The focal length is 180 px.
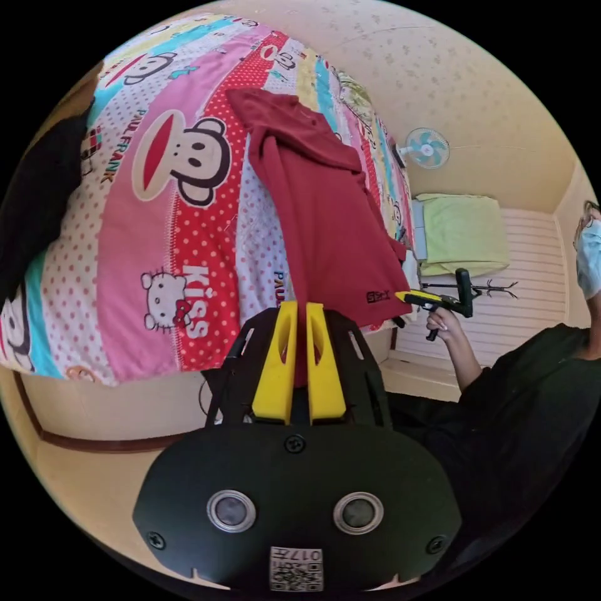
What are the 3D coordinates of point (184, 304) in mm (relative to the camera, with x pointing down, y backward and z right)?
(-3, -219, -167)

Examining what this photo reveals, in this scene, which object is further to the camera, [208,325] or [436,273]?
[436,273]

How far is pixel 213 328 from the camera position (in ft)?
0.830

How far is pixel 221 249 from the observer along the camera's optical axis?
25.5cm

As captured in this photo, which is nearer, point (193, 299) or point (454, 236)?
point (193, 299)

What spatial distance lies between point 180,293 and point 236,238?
0.422 feet

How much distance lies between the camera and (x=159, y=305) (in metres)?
0.195

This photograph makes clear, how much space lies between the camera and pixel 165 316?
0.201 m

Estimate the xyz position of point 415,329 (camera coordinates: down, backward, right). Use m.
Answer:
(0.368, -2.460, 1.798)

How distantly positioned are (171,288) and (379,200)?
2.867 ft

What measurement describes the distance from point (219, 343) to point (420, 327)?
2.921m

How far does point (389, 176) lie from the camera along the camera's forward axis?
2.764ft

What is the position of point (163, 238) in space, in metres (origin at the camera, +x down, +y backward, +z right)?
(-0.096, -0.193, -0.197)

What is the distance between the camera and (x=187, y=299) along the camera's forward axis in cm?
22.1

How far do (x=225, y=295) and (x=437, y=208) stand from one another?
2.591m

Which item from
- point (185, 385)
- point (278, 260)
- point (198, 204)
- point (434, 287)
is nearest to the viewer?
point (198, 204)

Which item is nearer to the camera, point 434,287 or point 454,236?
point 454,236

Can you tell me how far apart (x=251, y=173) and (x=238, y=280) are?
0.214 meters

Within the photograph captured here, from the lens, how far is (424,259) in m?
1.850

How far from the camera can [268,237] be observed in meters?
0.317

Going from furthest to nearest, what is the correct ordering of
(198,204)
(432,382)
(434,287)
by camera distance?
(434,287), (432,382), (198,204)

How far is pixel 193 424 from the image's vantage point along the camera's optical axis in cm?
74.8

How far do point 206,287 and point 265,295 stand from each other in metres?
0.106
